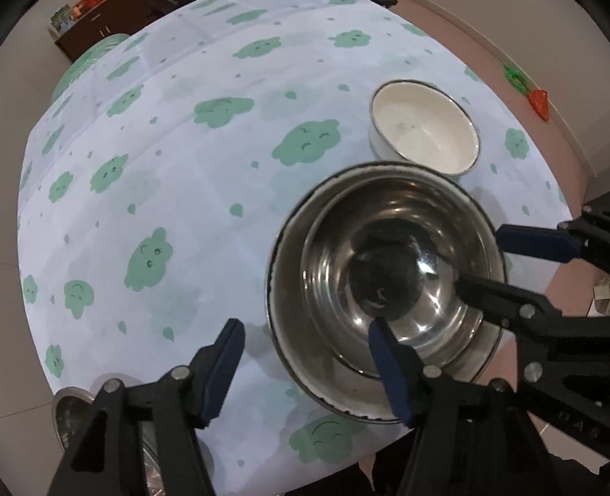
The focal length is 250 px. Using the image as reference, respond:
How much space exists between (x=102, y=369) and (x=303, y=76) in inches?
15.64

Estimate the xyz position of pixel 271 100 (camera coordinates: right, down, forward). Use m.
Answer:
(-0.035, -0.157, 0.231)

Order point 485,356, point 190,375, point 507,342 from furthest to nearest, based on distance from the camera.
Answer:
point 507,342
point 485,356
point 190,375

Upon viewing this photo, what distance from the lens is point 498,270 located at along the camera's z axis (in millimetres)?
125

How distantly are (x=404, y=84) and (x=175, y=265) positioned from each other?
0.875ft

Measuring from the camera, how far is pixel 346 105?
228 mm

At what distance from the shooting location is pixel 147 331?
0.621 feet

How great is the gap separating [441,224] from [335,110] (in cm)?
15.8

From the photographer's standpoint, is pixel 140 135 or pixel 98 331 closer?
pixel 98 331

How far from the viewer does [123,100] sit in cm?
24.4

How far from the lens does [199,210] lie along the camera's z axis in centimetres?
20.9

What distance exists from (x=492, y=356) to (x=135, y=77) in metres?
0.535

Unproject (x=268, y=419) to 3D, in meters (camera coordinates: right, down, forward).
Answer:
(-0.031, 0.144, 0.173)

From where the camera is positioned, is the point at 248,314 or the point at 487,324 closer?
the point at 487,324

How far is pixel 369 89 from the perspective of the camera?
9.18 inches

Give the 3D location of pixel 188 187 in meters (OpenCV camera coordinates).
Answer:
(-0.109, -0.058, 0.214)

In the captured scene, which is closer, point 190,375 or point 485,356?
point 190,375

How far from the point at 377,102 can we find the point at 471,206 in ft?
0.407

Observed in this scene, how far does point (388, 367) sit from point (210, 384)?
6.8 cm

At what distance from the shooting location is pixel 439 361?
0.139 meters

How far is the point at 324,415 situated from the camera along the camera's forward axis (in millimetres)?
172

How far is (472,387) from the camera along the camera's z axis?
0.064m

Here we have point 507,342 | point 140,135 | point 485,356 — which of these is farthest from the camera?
point 140,135
